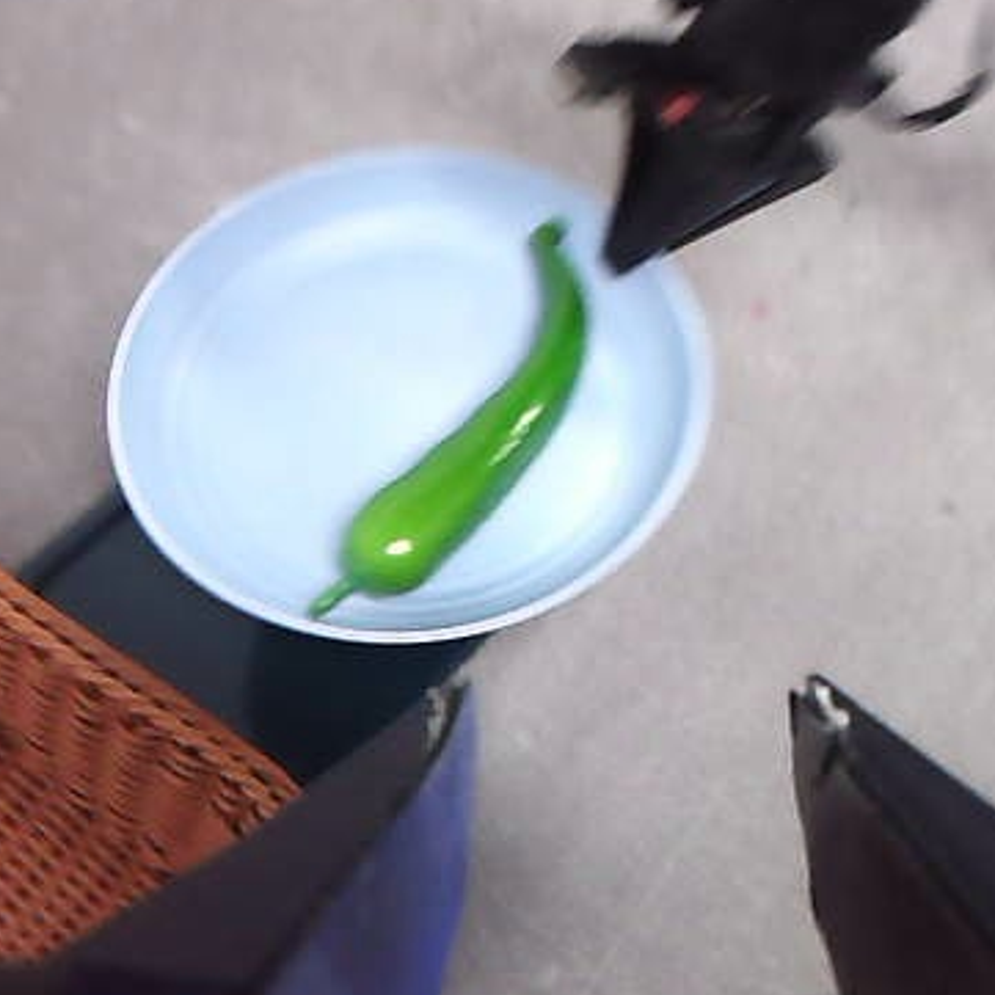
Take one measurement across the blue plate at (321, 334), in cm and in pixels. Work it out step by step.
True span ≈ 22.6 cm
Edges: (108, 395), (709, 395)
Span in the image = 709 - 108 = 601 px
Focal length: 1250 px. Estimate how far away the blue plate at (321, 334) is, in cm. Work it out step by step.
Distance = focal length × true span / span in the image = 1250 × 22.6 / 601 = 47.0 cm
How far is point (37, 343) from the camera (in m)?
0.56
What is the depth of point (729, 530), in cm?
51.4
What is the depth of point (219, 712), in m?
0.46
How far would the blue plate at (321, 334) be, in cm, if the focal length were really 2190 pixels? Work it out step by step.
Distance = focal length × true span / span in the image = 2190 × 22.6 / 601 = 82.4 cm
